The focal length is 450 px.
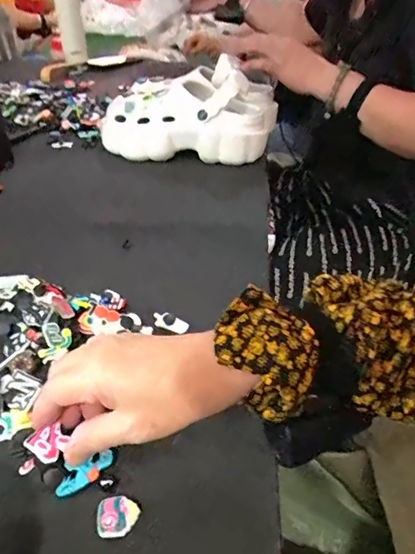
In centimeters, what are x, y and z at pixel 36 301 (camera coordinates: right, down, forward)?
(-15.6, 2.3, 41.0)

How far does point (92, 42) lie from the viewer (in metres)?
2.57

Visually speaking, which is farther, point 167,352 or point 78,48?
point 78,48

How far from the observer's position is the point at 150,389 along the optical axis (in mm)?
258

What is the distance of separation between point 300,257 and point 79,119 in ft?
1.63

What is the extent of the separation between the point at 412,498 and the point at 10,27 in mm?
1635

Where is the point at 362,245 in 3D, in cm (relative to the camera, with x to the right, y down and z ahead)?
(30.4, -6.1, 89.6)

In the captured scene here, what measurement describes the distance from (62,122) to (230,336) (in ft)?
2.44

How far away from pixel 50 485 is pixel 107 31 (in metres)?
2.71

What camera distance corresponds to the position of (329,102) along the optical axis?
0.74 m

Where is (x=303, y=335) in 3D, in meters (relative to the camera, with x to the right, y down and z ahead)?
(0.058, 0.035, 0.270)

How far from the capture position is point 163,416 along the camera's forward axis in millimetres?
259

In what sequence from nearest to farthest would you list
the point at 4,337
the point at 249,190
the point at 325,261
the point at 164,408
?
the point at 164,408 → the point at 4,337 → the point at 249,190 → the point at 325,261

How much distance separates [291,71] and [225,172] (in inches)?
9.97

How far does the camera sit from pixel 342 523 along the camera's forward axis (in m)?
0.65

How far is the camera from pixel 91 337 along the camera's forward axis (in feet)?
1.27

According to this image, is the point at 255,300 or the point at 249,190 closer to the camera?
the point at 255,300

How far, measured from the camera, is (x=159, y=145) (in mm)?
723

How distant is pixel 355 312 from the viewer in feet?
0.92

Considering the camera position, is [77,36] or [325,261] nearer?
[325,261]

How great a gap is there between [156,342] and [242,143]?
1.630ft

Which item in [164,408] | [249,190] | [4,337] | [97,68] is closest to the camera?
[164,408]

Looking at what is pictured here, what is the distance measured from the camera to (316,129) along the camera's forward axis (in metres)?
0.96
